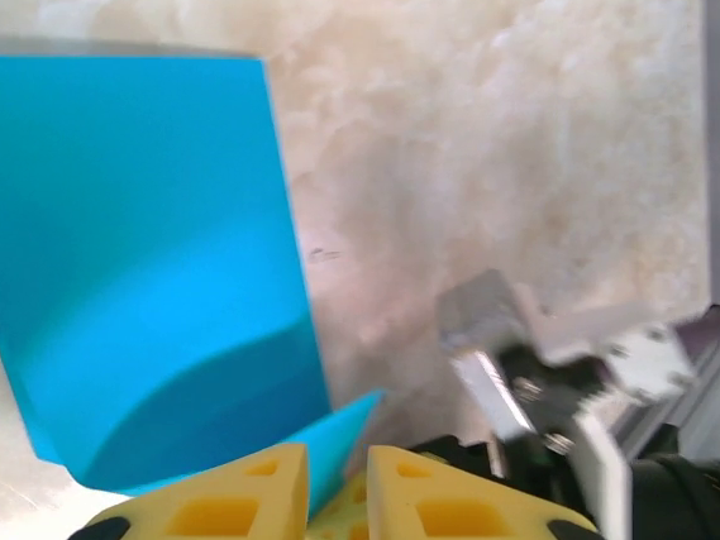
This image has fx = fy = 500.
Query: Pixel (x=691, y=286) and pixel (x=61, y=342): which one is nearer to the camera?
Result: pixel (x=61, y=342)
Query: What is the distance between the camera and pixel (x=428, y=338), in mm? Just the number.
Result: 231
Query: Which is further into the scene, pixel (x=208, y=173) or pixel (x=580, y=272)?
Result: pixel (x=580, y=272)
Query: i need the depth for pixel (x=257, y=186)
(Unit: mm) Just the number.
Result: 169
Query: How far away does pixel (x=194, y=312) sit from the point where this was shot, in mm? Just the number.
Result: 156
